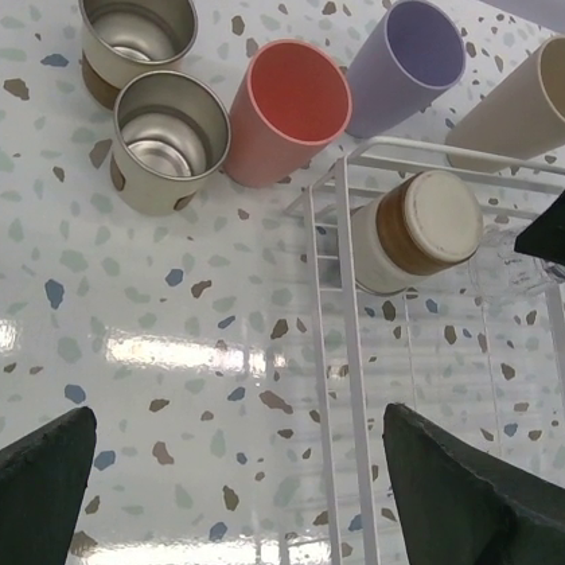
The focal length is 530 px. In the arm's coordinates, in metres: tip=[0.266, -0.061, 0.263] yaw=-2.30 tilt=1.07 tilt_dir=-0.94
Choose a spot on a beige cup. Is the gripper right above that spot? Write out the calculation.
Beige cup: pixel (420, 229)
Where the gripper would land: (131, 422)
Gap right in the picture ≈ 0.162 m
Gap up in the picture ≈ 0.123 m
Picture right, in the arm's axes = (cos(yaw), sin(yaw)) = (cos(-2.30), sin(-2.30)) = (-0.666, -0.746)
Picture up, in the arm's axes = (-sin(yaw), cos(yaw)) = (0.746, -0.666)
Move = gap right × picture right + gap up × picture up = 0.162 × (-0.666, -0.746) + 0.123 × (0.746, -0.666) = (-0.016, -0.203) m
Goal = tip + move = (0.266, -0.061) + (-0.016, -0.203) = (0.250, -0.264) m
Length of the move = √((-0.016)² + (-0.203)²) = 0.204 m
Lined up (within 0.02 m)? 0.204 ≥ 0.02, so no
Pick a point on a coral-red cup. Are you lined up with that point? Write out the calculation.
Coral-red cup: pixel (292, 101)
Where the gripper would land: (131, 422)
Gap right in the picture ≈ 0.102 m
Gap up in the picture ≈ 0.244 m
Picture right, in the arm's axes = (cos(yaw), sin(yaw)) = (cos(-2.30), sin(-2.30)) = (-0.666, -0.746)
Picture up, in the arm's axes = (-sin(yaw), cos(yaw)) = (0.746, -0.666)
Move = gap right × picture right + gap up × picture up = 0.102 × (-0.666, -0.746) + 0.244 × (0.746, -0.666) = (0.114, -0.239) m
Goal = tip + move = (0.266, -0.061) + (0.114, -0.239) = (0.380, -0.300) m
Length of the move = √(0.114² + (-0.239)²) = 0.265 m
Lined up (within 0.02 m)? 0.265 ≥ 0.02, so no
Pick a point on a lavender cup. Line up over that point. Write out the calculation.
Lavender cup: pixel (427, 46)
Where the gripper would land: (131, 422)
Gap right in the picture ≈ 0.215 m
Gap up in the picture ≈ 0.310 m
Picture right, in the arm's axes = (cos(yaw), sin(yaw)) = (cos(-2.30), sin(-2.30)) = (-0.666, -0.746)
Picture up, in the arm's axes = (-sin(yaw), cos(yaw)) = (0.746, -0.666)
Move = gap right × picture right + gap up × picture up = 0.215 × (-0.666, -0.746) + 0.310 × (0.746, -0.666) = (0.088, -0.367) m
Goal = tip + move = (0.266, -0.061) + (0.088, -0.367) = (0.354, -0.428) m
Length of the move = √(0.088² + (-0.367)²) = 0.377 m
Lined up before the move (within 0.02 m)? 0.377 ≥ 0.02, so no
